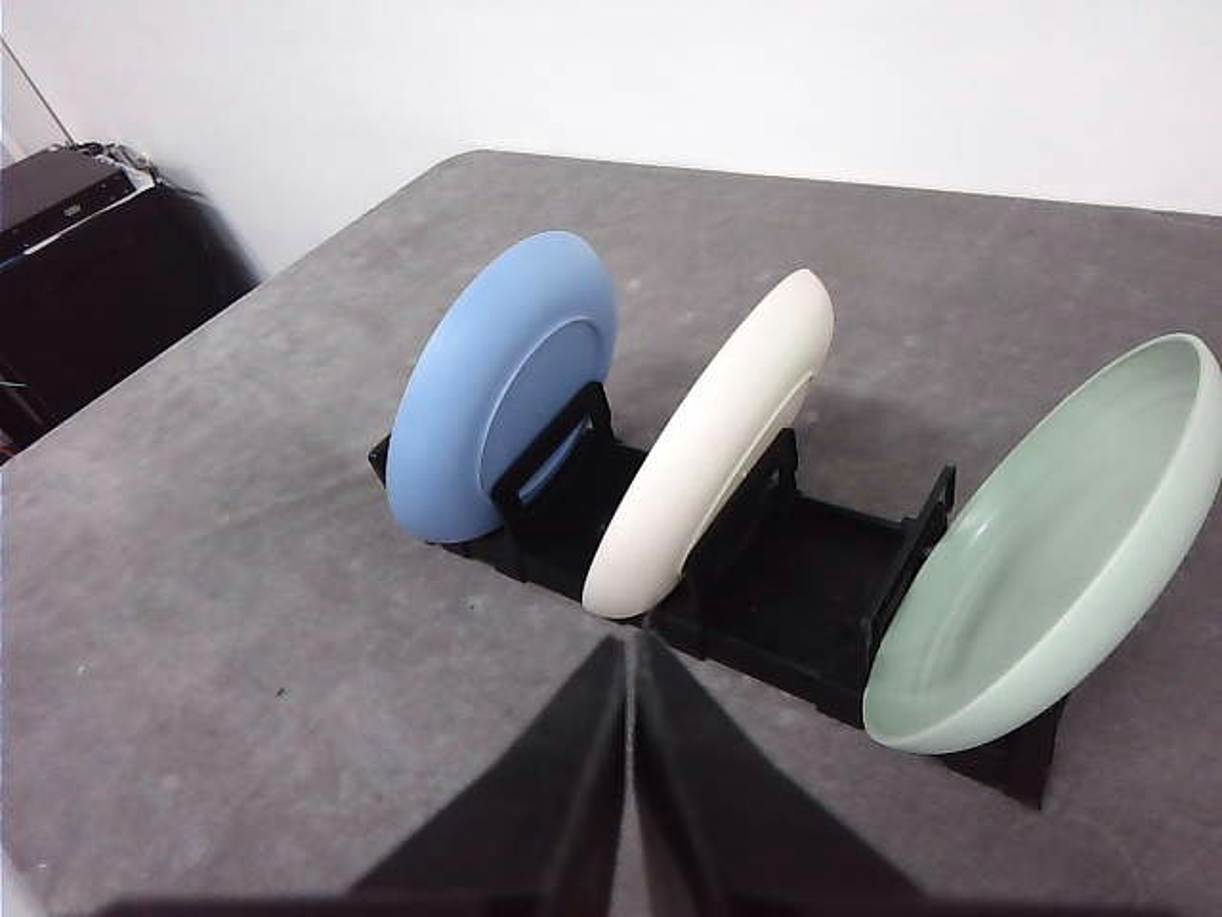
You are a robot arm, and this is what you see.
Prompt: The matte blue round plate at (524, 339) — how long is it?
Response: Around 18.3 centimetres long.

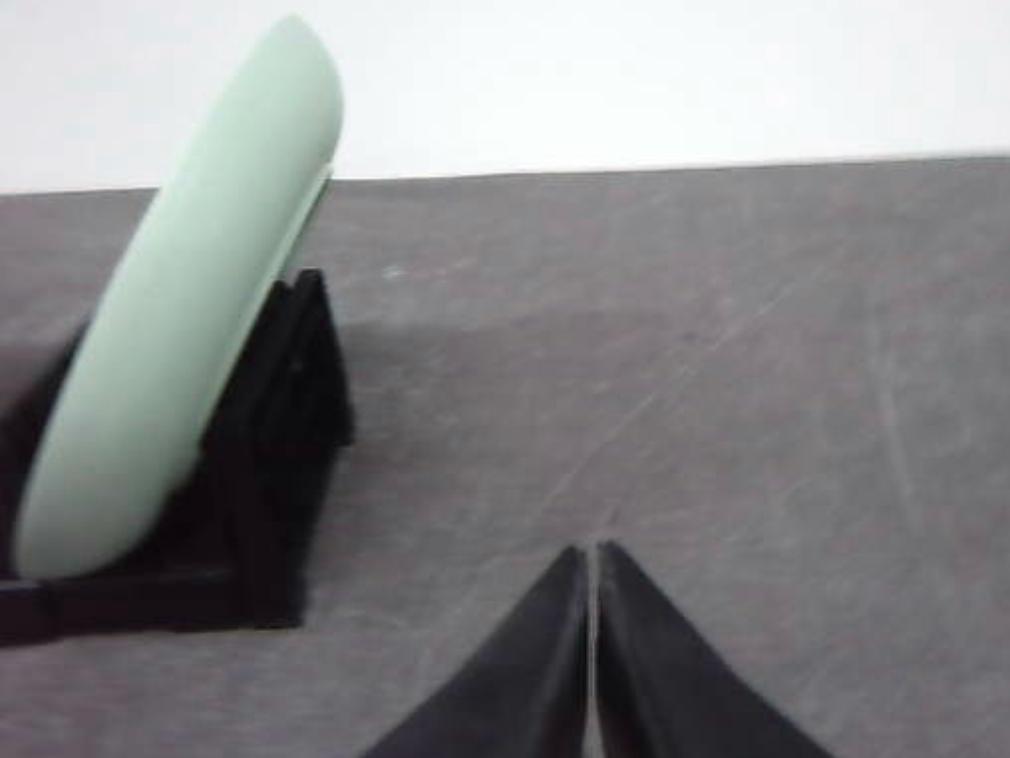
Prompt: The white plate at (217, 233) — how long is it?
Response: Around 17.3 centimetres long.

